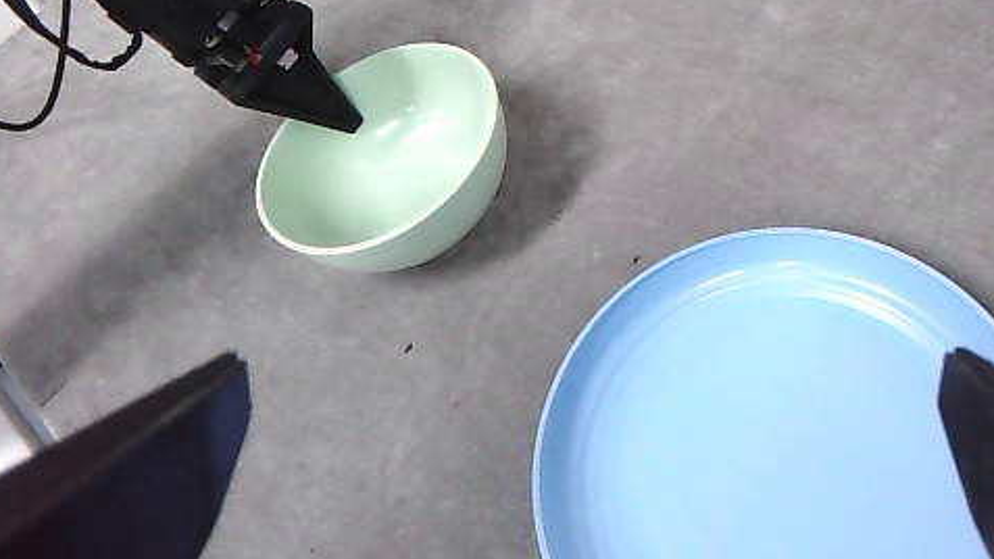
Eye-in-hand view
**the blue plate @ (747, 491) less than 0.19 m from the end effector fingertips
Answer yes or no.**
no

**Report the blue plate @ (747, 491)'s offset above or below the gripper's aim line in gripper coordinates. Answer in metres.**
0.190 m down

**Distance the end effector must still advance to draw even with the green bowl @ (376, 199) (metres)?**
0.376 m

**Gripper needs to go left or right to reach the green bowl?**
left

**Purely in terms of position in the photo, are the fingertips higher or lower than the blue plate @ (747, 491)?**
higher

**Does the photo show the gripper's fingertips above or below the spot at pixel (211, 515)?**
above

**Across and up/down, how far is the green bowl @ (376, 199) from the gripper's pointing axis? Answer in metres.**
0.122 m left; 0.140 m down

